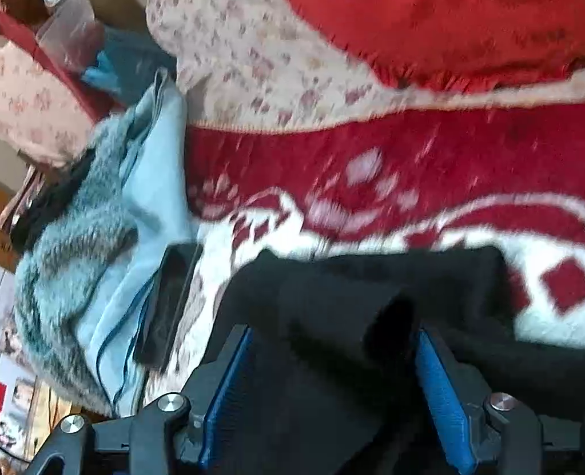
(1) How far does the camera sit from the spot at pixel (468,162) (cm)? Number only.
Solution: 19.4
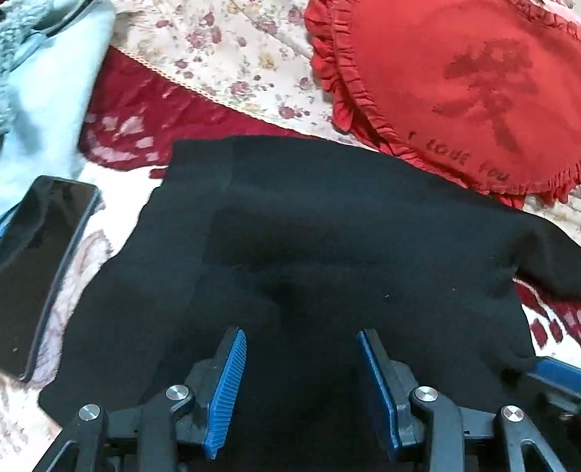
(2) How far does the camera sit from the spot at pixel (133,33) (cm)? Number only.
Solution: 33.2
